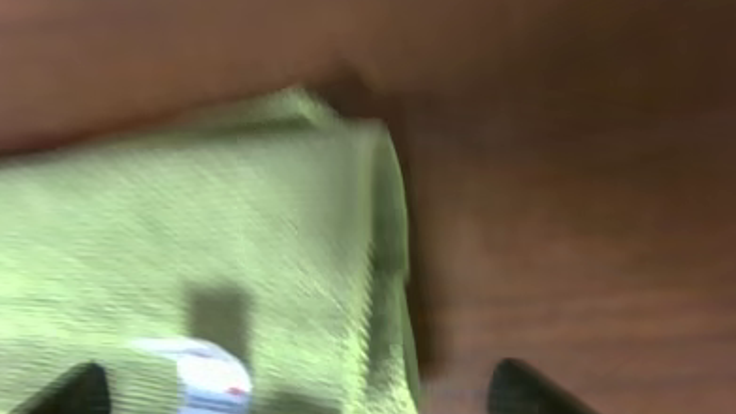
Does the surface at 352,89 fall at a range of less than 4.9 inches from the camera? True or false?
false
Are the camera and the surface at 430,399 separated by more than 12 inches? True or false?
false
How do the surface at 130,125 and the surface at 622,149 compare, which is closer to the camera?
The closer one is the surface at 622,149.
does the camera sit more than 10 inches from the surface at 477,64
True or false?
false
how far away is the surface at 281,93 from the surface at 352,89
It's about 1.0 inches.
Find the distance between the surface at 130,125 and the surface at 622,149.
About 6.5 inches, straight-line.
